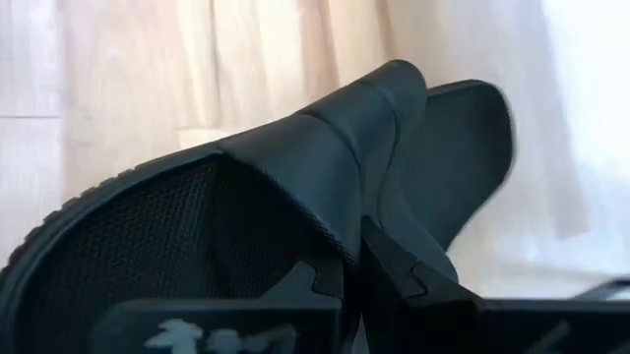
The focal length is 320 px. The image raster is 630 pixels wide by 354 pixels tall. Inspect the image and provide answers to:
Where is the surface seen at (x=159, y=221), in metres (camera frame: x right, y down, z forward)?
(-0.051, 0.014, 0.104)

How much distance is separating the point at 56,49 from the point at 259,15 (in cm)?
9.5

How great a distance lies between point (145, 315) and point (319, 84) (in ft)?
0.537

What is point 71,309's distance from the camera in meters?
0.093

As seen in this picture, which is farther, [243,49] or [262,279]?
[243,49]

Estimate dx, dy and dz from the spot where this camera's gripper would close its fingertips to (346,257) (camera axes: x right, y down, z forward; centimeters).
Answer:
(-0.3, 0.1, -3.1)

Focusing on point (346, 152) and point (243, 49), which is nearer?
point (346, 152)

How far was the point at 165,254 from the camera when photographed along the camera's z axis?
0.105 m

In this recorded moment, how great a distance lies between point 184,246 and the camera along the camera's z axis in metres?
0.107

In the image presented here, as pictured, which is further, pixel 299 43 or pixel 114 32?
pixel 299 43

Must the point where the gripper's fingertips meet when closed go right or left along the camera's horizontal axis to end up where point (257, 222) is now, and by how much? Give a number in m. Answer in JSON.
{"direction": "left", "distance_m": 0.031}

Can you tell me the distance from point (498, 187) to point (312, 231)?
19.4 centimetres

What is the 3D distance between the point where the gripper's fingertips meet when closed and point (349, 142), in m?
0.032

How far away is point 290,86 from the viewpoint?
0.175 m

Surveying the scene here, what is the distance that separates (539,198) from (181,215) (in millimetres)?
261

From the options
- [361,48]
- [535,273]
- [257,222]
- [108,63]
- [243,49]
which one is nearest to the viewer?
[257,222]

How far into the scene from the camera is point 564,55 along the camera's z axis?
284mm

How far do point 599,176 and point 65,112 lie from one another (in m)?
0.392

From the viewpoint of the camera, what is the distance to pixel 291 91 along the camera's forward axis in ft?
0.572

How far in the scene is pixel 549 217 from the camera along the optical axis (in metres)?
0.249

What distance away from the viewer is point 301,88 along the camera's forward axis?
0.580 feet

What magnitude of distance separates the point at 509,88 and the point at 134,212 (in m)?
0.269

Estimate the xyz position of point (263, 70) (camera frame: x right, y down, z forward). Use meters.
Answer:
(-0.028, -0.058, 0.169)

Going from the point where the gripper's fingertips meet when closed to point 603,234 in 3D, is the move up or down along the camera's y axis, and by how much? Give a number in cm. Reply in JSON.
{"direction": "down", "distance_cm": 3.1}

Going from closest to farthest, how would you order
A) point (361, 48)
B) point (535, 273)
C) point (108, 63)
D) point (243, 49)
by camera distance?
point (108, 63)
point (243, 49)
point (361, 48)
point (535, 273)

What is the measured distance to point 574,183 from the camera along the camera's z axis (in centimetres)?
26.7

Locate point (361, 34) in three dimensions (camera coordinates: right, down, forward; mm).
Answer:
(28, -90, 198)
